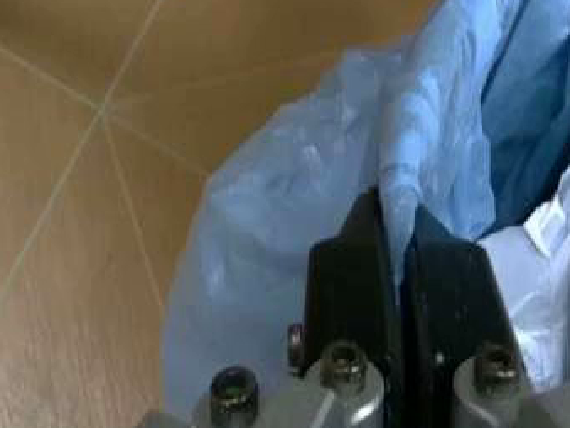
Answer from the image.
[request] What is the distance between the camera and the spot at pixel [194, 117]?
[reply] 396 millimetres
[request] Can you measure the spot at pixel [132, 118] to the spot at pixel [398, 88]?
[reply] 275 millimetres
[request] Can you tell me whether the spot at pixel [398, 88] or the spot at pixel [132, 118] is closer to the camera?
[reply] the spot at pixel [398, 88]
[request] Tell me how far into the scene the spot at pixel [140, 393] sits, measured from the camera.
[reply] 324 millimetres
